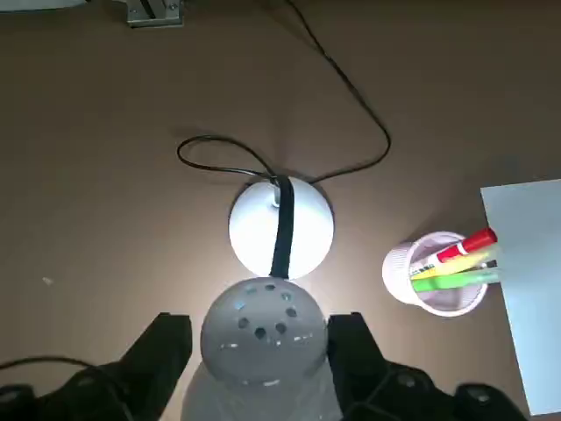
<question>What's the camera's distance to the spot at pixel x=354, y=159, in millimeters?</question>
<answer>479 mm.</answer>
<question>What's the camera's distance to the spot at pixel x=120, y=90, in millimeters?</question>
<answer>494 mm.</answer>
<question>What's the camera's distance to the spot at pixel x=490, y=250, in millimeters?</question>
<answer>337 mm.</answer>
